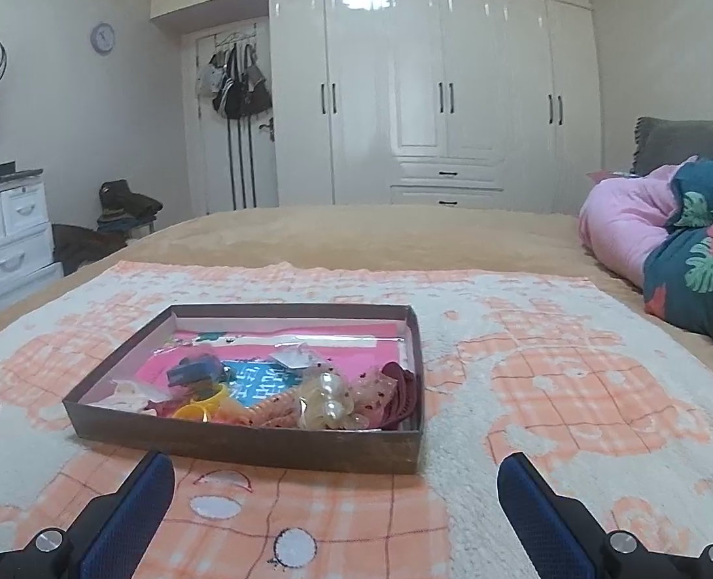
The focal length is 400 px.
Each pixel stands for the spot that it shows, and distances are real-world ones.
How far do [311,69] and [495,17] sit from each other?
1375 mm

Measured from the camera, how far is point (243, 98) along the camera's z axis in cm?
300.1

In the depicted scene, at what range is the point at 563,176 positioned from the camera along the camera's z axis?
2.543m

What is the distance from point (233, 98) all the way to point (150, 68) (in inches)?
29.92

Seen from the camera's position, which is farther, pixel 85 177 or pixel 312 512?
pixel 85 177

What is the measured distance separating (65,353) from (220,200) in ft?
10.550

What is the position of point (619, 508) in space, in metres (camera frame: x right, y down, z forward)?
(0.178, 0.135, 0.193)

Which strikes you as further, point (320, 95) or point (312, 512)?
point (320, 95)

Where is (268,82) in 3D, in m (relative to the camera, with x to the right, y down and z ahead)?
(-0.687, -1.732, 2.941)

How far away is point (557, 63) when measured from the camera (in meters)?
2.296

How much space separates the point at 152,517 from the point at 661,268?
0.738 metres

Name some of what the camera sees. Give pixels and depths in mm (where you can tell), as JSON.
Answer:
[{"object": "dark red band", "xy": [400, 392]}, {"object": "white wardrobe", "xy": [438, 91], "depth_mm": 2487}]

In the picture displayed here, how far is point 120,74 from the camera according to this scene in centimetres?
218.9

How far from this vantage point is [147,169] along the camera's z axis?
269.7 centimetres

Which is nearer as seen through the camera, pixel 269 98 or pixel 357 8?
pixel 357 8

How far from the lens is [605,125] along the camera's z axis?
234.8 cm

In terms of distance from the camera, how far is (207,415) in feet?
0.972

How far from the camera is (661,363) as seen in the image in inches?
14.78
